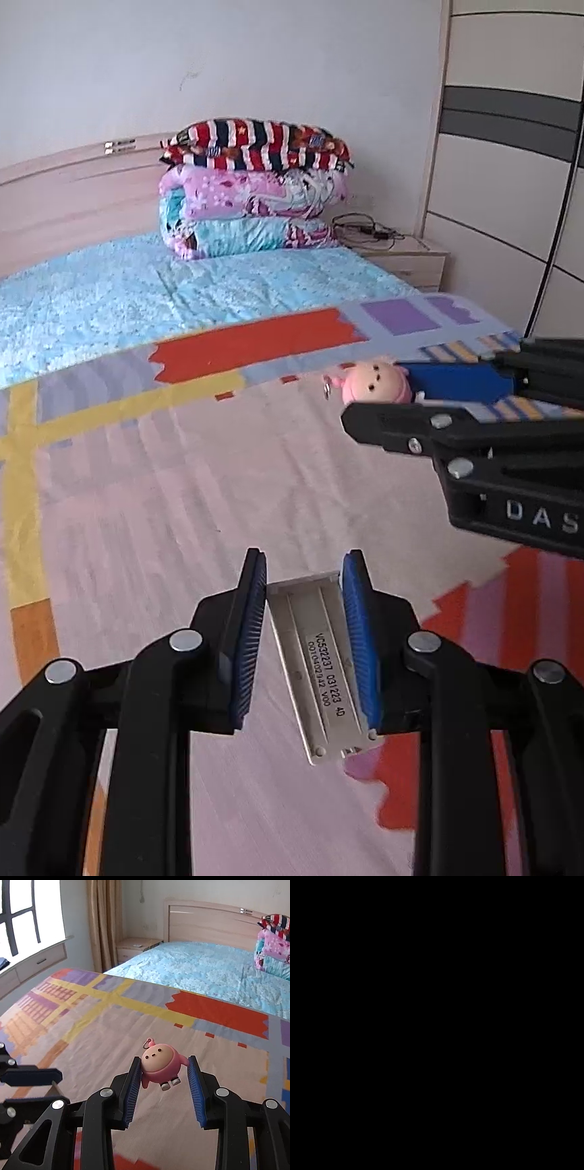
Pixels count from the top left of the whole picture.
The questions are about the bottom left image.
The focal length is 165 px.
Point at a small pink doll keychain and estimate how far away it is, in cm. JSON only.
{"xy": [158, 1066], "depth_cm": 10.3}
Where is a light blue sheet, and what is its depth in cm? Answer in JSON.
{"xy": [221, 974], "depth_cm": 99.0}
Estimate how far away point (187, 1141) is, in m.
0.13
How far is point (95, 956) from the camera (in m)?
1.60
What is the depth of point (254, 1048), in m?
0.21
